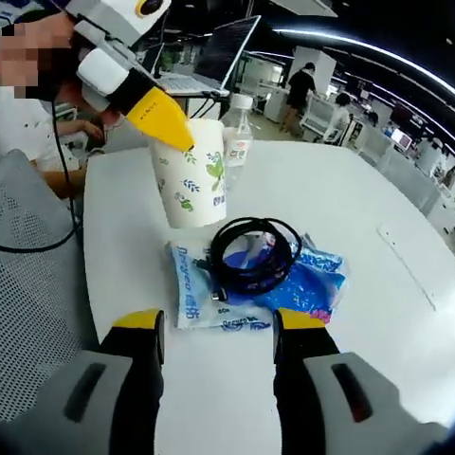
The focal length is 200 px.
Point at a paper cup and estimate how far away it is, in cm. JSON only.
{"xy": [190, 177], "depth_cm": 14.4}
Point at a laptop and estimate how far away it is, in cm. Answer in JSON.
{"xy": [219, 57], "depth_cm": 43.1}
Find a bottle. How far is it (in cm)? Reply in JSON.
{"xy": [238, 136], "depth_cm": 28.4}
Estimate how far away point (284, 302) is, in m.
0.209
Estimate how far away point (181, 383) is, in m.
0.145
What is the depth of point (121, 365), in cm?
5.0
